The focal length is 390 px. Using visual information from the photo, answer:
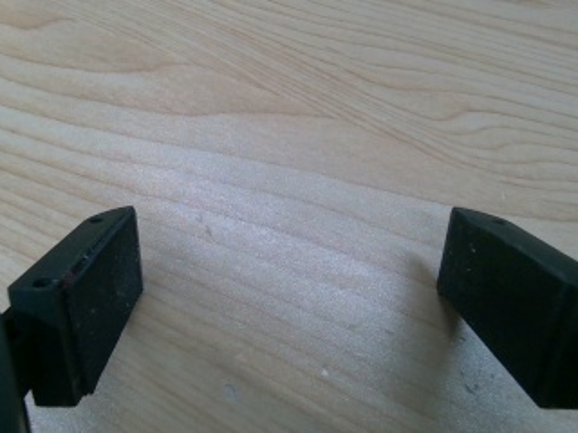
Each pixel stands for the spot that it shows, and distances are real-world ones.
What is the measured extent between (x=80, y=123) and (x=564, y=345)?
0.134m

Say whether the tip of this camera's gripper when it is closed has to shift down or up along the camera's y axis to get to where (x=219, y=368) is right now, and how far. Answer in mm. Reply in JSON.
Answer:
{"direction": "down", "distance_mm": 30}

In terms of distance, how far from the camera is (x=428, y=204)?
0.118 m

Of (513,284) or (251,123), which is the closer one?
(513,284)

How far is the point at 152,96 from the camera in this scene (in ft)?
0.424

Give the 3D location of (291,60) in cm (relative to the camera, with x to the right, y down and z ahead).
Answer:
(0.1, -5.6, 14.1)

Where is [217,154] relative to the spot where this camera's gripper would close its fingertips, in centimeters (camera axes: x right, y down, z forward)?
(-2.2, -2.6, 0.7)

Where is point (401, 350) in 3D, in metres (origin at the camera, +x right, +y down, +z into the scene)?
(0.027, 0.033, 0.098)

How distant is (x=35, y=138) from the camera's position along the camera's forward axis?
118mm

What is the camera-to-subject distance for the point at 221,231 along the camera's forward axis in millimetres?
109

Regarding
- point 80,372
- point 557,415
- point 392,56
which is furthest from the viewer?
point 392,56

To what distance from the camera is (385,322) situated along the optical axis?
0.332 ft

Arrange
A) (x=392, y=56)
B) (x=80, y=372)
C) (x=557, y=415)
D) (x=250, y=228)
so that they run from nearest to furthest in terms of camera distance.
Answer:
1. (x=80, y=372)
2. (x=557, y=415)
3. (x=250, y=228)
4. (x=392, y=56)

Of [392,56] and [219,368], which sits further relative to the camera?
[392,56]

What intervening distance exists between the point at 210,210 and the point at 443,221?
0.219 feet

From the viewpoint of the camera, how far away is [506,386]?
9.7 centimetres

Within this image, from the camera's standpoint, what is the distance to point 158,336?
0.095m

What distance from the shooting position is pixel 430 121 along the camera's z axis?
0.132 meters

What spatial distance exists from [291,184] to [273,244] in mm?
20

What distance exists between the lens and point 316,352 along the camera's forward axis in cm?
9.6

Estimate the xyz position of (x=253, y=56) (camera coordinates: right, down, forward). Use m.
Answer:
(-0.013, -0.058, 0.141)

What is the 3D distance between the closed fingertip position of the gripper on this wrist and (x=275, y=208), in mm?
10

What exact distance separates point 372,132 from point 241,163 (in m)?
0.044

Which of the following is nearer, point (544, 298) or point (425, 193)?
point (544, 298)

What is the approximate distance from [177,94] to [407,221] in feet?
0.276

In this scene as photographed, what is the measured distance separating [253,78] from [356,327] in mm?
89

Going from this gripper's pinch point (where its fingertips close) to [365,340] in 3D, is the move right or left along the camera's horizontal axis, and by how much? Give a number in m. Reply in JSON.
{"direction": "right", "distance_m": 0.019}
